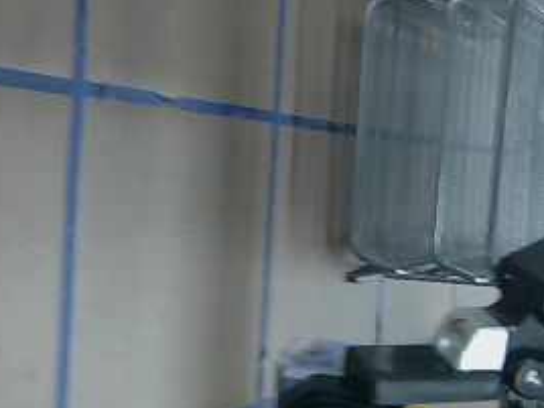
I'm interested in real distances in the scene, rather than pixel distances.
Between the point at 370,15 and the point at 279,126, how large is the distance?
0.545 ft

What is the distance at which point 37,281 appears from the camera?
52.3cm

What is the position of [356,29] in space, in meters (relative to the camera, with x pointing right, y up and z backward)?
(0.073, 0.152, -0.816)

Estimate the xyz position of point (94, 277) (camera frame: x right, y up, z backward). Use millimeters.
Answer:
(-105, -43, -560)

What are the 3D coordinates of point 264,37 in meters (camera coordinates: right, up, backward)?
(-0.005, 0.123, -0.695)

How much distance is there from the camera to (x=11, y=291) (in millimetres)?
507

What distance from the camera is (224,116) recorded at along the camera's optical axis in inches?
25.89

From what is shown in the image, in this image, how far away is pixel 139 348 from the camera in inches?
23.60

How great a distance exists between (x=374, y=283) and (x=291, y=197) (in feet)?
0.577

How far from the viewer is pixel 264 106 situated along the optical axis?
70.2 centimetres

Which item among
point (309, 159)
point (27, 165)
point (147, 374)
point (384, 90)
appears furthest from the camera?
point (384, 90)

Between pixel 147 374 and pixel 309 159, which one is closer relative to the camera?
pixel 147 374

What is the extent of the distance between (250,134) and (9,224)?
23.0cm

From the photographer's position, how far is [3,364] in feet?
1.664

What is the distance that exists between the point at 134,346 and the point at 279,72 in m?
0.242

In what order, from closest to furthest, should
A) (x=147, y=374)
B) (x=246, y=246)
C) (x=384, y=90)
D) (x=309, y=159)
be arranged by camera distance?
1. (x=147, y=374)
2. (x=246, y=246)
3. (x=309, y=159)
4. (x=384, y=90)

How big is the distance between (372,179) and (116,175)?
12.43 inches

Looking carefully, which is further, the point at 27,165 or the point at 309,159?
the point at 309,159

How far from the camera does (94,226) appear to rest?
55.7cm

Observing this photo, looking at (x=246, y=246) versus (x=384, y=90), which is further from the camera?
(x=384, y=90)

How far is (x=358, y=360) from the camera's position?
30.6 cm

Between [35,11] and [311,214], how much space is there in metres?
0.328

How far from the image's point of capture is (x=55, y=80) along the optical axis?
1.712 ft
